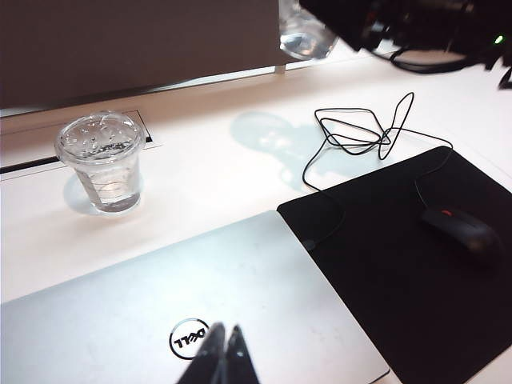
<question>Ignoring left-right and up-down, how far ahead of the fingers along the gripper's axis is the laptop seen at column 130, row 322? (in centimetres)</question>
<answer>The laptop seen at column 130, row 322 is 19.0 centimetres ahead.</answer>
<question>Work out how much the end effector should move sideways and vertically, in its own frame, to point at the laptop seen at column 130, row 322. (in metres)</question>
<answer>The gripper should go 0.124 metres left and 0.210 metres down.</answer>
